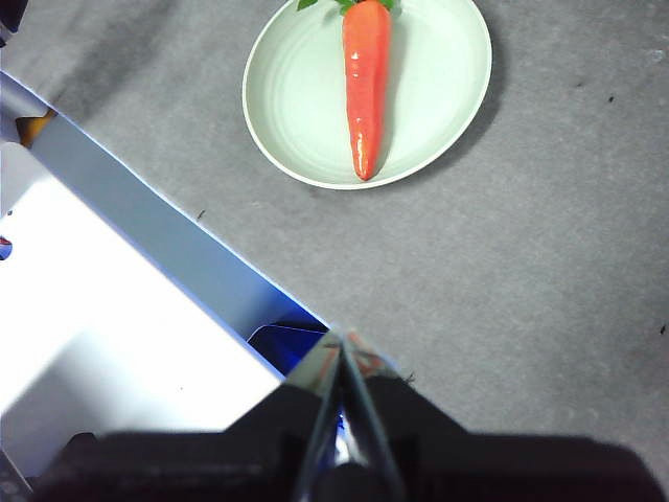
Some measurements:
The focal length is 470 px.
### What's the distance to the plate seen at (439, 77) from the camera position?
37.6cm.

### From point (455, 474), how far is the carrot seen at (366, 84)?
34.4cm.

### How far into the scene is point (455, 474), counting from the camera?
5.3cm.

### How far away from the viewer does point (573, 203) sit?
32.9cm.

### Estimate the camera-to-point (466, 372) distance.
31.8cm.

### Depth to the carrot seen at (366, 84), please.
36.1cm.

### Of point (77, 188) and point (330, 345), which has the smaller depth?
Point (330, 345).

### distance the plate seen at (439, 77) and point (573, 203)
14.2cm.

